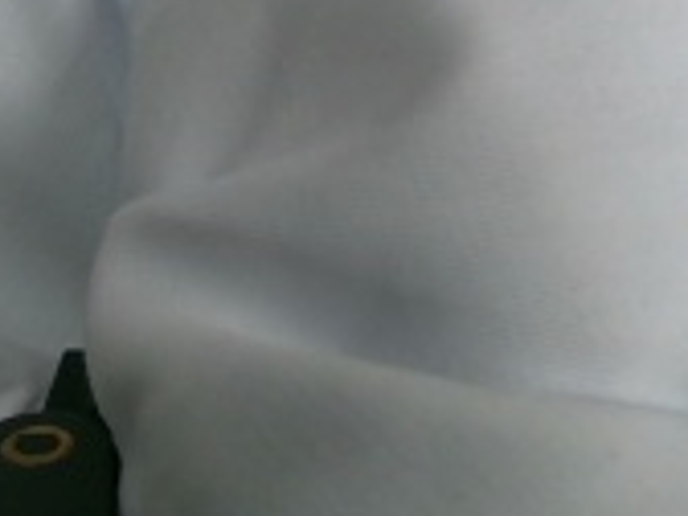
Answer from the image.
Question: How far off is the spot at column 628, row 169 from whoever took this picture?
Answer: 6.8 cm

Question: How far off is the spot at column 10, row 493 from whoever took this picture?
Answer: 7.0 cm

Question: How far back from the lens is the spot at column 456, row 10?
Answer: 6.9 cm

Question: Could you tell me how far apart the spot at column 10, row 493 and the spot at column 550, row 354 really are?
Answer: 4.4 cm

